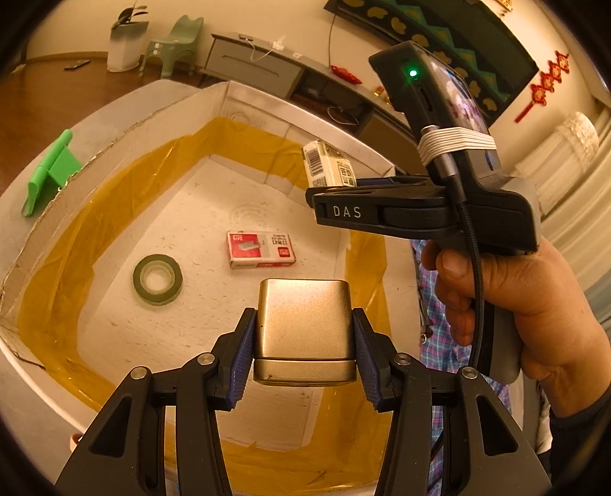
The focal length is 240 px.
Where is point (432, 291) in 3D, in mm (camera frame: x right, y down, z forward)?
(232, 68, 368)

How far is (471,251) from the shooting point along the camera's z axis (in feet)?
0.264

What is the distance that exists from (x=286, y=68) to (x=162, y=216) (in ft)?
4.378

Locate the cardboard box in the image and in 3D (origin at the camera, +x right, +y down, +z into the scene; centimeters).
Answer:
(244, 97), at (-6.5, -17.7, 22.0)

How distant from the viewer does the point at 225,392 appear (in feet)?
0.212

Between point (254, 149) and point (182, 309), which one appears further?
point (254, 149)

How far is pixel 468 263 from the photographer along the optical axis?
9.0 cm

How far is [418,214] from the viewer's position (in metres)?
0.088

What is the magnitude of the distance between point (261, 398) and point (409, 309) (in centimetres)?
14.4

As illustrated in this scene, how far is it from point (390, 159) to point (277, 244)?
1416 mm

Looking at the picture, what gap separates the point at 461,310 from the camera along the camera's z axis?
11.8 cm

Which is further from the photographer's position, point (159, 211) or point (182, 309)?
point (159, 211)

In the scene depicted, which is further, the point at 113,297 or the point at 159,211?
the point at 159,211

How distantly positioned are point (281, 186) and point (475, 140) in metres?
0.266

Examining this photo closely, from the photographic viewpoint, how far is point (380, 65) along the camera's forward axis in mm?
86

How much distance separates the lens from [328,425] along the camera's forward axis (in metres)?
0.150

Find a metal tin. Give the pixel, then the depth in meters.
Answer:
(304,328), 0.104 meters

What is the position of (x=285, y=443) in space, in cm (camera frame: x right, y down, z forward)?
(-1.5, 17.0, 15.9)

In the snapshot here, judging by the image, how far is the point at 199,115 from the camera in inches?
7.86
